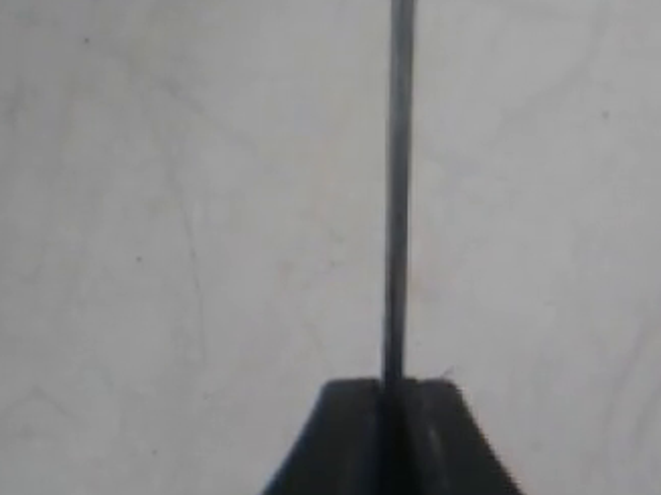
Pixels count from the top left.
Quick check: how far is the point at (497, 33) from the point at (165, 230) (mm)? Answer: 63 millimeters.
Identify whichever of the point at (17, 386) and the skewer near (400, 49) lies farther from the camera. Answer: The point at (17, 386).
Of the point at (497, 33) and the point at (538, 437), which one is farther from the camera? Answer: The point at (538, 437).
How far do you reckon the point at (17, 386) is from the skewer near (400, 49) (mm)? Answer: 93 millimeters.
Please compute the straight-line distance between the point at (542, 349) and the point at (538, 437). (Unit: mm) Answer: 16 millimeters.
camera to the point at (55, 122) distance pls
(Unit: mm) Answer: 163 millimeters.
Tell me if the point at (246, 303) is beyond 400 millimeters from the camera. Write 1 for yes and 0 for no. Answer: 0
